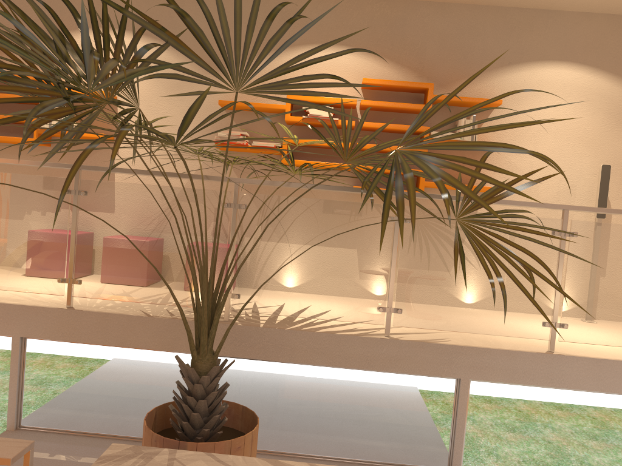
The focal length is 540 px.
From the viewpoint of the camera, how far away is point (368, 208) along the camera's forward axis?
3.27m

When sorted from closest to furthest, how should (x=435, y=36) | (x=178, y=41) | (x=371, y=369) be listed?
(x=178, y=41) < (x=371, y=369) < (x=435, y=36)

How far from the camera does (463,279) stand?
326 cm

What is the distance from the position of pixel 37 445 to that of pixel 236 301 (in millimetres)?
1449

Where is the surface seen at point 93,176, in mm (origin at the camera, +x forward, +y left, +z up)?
(4781, 1928, 504)

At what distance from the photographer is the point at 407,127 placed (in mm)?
4436

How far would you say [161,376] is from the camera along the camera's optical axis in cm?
337

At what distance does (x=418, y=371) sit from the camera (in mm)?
3265

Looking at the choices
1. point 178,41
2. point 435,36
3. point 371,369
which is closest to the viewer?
point 178,41

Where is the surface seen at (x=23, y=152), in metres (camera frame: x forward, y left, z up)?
(4.79, 2.55, 0.72)

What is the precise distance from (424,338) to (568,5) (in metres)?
3.11

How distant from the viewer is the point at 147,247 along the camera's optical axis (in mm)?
3334

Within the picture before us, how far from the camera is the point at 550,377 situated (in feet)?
10.6

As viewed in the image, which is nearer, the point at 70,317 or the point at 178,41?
the point at 178,41

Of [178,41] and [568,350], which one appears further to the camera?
[568,350]

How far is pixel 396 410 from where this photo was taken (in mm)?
3321

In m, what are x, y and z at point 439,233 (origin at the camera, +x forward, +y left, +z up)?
(3.26, -0.78, -0.01)

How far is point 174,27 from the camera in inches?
185

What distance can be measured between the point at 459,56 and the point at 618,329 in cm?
257

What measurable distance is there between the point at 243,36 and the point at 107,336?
9.15 ft

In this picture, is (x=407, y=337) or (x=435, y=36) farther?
(x=435, y=36)

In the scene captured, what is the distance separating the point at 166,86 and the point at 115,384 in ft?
8.56

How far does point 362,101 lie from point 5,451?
3423 millimetres
